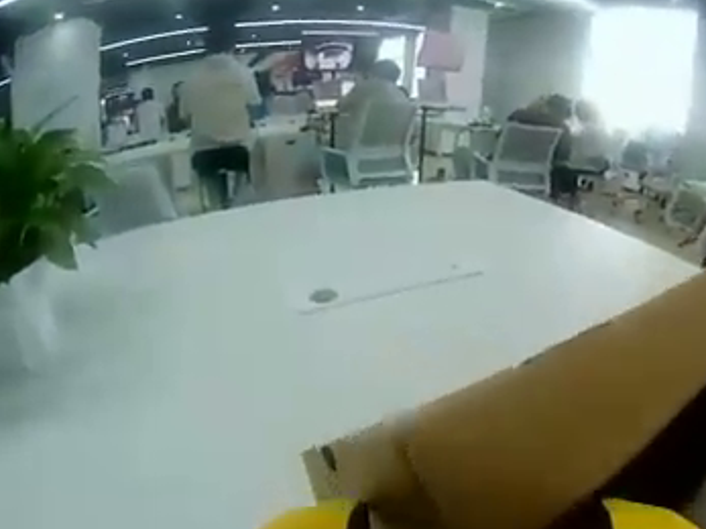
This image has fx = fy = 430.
how far away is the surface at (607, 104) from the camera in this shot
Close to 13 ft.
Estimate the distance between the camera and the surface at (165, 17).
Somewhere near 15 ft.
Report the point-to-point distance between the surface at (438, 114) and the surface at (125, 448).
About 13 ft, straight-line.
Is the distance from the camera to the surface at (125, 448) smaller than the distance from the camera to the surface at (438, 499)?
No
how far the surface at (607, 104) from the surface at (165, 17)
18 ft
What's the depth of the surface at (438, 114) in this frame?
Roughly 12 ft.
Would you say the surface at (654, 35) or the surface at (269, 336) is farther from the camera?
The surface at (654, 35), it's more distant.
Measure how far the surface at (654, 35) and the surface at (438, 499) are from each other.
My estimate is 16 ft.
